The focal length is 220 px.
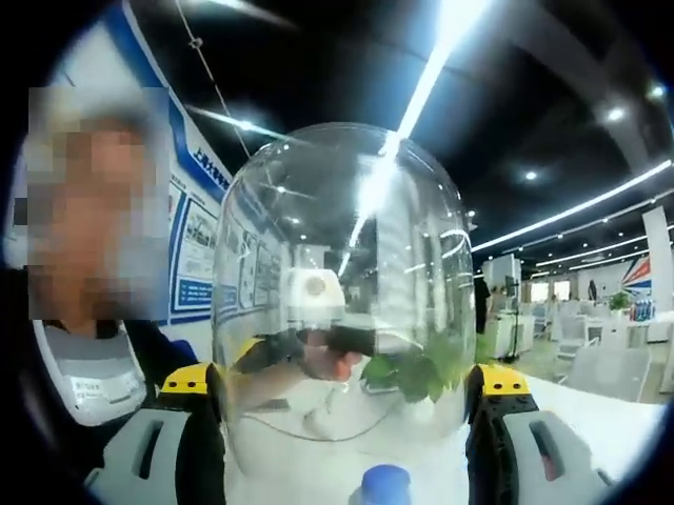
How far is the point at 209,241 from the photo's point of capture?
223.9 centimetres

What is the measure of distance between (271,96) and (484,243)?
187.87 inches

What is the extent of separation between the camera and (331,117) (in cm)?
206.0

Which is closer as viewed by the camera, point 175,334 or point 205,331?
point 175,334

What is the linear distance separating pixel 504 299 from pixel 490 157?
2.642 metres

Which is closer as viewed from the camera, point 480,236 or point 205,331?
point 205,331

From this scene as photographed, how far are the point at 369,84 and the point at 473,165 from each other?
1.699 metres

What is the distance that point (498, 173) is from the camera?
2309mm

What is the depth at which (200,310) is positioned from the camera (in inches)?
81.51

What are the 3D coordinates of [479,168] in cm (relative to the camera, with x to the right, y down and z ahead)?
(177.0, -119.4, 237.6)

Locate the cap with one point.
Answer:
(381, 486)

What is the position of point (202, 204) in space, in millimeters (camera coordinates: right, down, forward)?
(-1553, -597, 2018)

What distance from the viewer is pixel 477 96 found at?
139.6 cm

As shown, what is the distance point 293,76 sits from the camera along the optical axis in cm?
152.1

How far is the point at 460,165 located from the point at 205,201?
10.291 feet

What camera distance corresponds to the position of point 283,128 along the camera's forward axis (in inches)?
89.04

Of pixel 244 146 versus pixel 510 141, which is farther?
pixel 244 146

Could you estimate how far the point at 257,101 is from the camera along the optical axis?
5.947 ft
